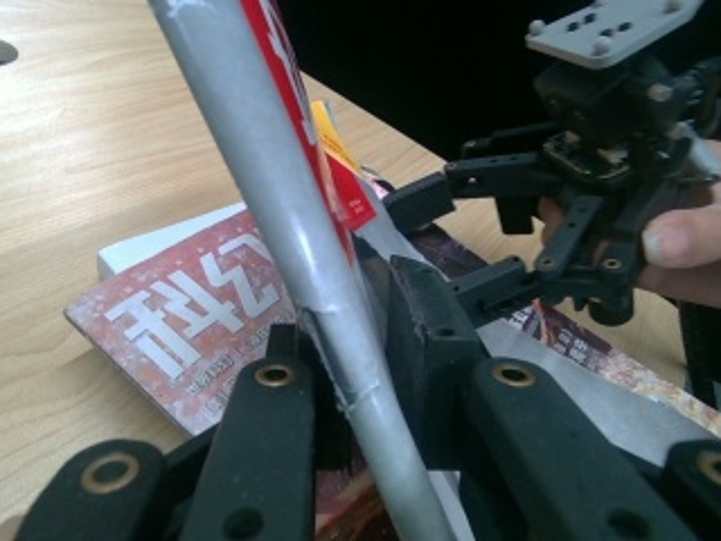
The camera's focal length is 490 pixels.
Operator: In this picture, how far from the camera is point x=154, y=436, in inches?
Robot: ~7.4 in
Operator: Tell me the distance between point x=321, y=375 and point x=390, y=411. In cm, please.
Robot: ~1.3 cm
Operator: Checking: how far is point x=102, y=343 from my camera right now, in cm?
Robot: ~17.5 cm
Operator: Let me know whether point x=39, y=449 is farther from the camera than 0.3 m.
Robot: No
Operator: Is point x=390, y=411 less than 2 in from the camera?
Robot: No
